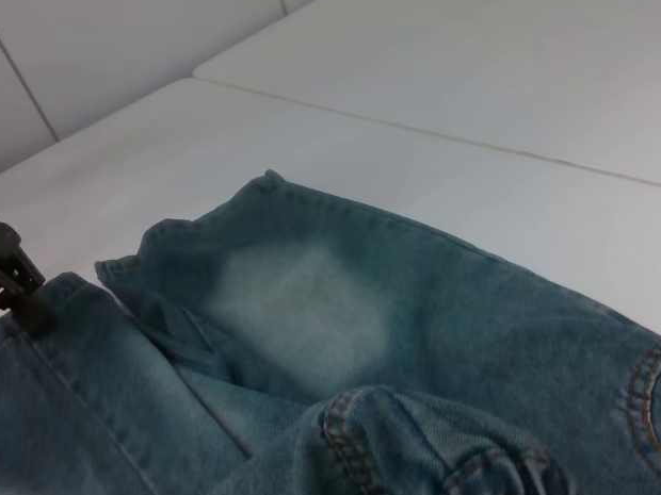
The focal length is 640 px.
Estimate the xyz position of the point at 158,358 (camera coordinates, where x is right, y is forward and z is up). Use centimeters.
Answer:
(-11.3, 42.5, -7.3)

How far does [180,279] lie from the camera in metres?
0.49

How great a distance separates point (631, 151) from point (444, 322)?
0.21m

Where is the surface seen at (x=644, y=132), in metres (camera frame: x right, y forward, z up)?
(0.235, 0.486, 0.086)

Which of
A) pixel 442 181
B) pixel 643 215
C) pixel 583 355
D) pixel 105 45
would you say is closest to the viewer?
pixel 583 355

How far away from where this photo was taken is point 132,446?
37.5 cm

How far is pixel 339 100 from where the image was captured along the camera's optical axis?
0.69 m

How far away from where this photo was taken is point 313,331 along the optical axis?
41.6 cm

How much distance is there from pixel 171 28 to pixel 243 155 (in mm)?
315

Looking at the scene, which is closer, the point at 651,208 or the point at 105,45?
the point at 651,208

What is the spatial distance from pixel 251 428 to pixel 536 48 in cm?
49.1

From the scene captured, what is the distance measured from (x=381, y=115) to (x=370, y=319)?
291mm

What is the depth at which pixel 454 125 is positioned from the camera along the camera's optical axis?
579mm

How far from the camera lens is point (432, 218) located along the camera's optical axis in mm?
475

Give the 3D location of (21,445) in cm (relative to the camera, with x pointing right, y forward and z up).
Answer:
(-19.0, 40.3, -12.2)

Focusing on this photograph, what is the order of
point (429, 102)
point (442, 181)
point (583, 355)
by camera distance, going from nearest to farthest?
point (583, 355) → point (442, 181) → point (429, 102)

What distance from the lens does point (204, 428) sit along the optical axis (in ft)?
1.22

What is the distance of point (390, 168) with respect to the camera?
1.805ft

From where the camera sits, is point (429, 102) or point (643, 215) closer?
point (643, 215)

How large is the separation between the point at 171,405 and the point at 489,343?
0.19 m

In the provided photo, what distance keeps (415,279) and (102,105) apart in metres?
0.58

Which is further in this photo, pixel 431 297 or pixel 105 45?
pixel 105 45

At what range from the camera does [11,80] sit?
76.0cm
